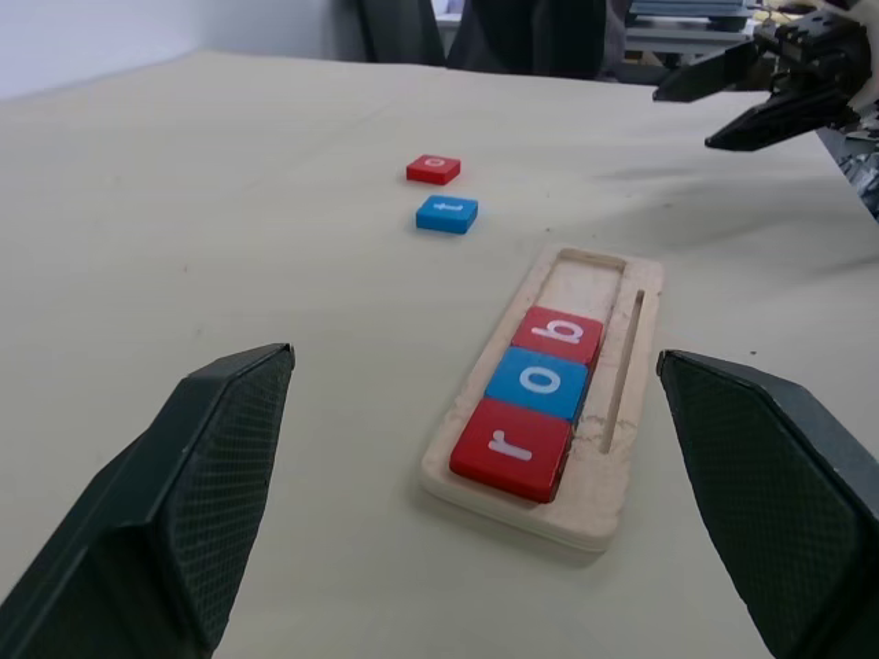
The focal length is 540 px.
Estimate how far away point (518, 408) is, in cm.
17.6
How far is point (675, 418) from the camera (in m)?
0.10
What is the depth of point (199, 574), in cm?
6.3
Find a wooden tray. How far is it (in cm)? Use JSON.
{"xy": [609, 288], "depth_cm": 25.9}
